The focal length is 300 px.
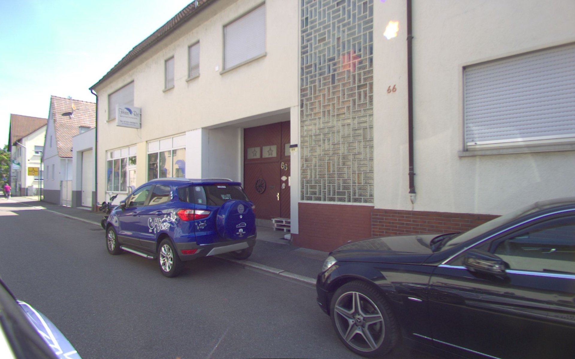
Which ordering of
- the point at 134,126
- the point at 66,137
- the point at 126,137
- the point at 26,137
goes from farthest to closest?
the point at 26,137
the point at 66,137
the point at 126,137
the point at 134,126

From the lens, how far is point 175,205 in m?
4.91

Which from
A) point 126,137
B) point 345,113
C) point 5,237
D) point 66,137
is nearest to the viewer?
point 345,113

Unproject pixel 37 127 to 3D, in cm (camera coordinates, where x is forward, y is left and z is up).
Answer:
(5391, 4426, 894)

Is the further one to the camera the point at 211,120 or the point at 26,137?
the point at 26,137

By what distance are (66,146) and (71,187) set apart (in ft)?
18.0

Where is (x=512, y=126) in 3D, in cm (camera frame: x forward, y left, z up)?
(444, -340, 75)

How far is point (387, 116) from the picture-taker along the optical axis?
5.60 metres

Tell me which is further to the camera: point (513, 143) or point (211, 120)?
point (211, 120)

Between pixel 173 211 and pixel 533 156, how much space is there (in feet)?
17.7

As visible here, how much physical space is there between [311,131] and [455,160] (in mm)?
3386

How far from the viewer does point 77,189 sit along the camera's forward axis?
791 inches

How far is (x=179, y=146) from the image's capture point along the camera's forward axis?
1106 cm

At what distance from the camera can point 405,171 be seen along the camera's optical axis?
5384 mm

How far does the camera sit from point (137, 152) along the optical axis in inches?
528

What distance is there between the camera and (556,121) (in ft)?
13.5

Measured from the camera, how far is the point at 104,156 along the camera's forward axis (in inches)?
647

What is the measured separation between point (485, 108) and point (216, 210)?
14.8 feet

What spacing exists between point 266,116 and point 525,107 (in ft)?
19.7

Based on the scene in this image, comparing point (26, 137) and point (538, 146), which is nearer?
point (538, 146)

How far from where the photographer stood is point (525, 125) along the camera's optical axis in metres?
4.35

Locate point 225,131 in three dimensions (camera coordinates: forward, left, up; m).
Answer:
(10.70, 2.07, 1.65)

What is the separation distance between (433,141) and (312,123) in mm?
2803
